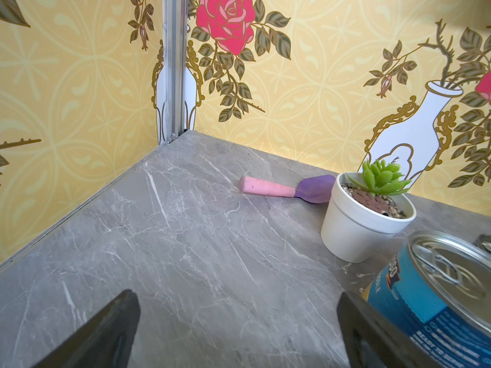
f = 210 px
The dark-labelled can located at [460, 303], left or right of the fingertips, and how much?
right by 141 mm

Fingertips to the white pot located at [355, 229], what's the distance?
around 213 mm

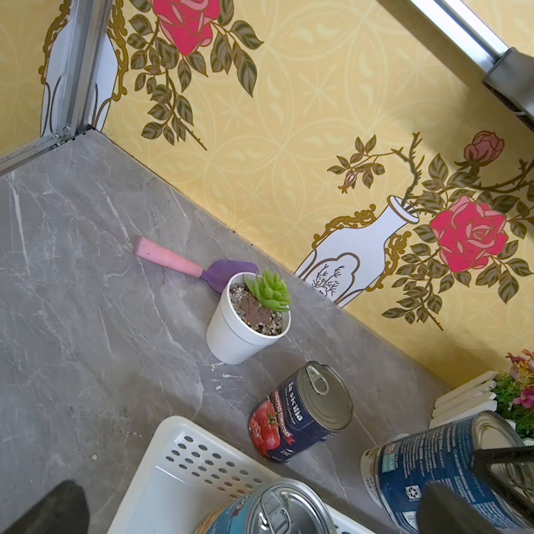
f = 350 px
The dark can located at [304, 412], left or right of the fingertips, and how much?
right by 59 mm

Fingertips to the white pot located at [235, 340], what's the distance?
around 327 mm

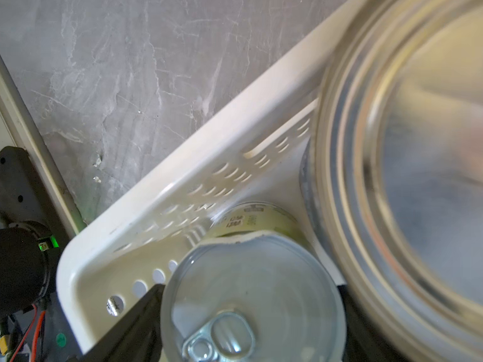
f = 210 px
The white perforated basket located at [202, 184], left or right of the fingertips, and how much?
left by 21 mm

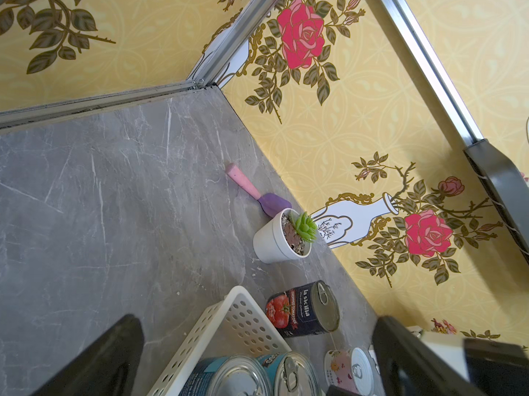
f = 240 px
The white pot located at [272, 249], left or right of the fingertips, and how much?
right by 36 mm

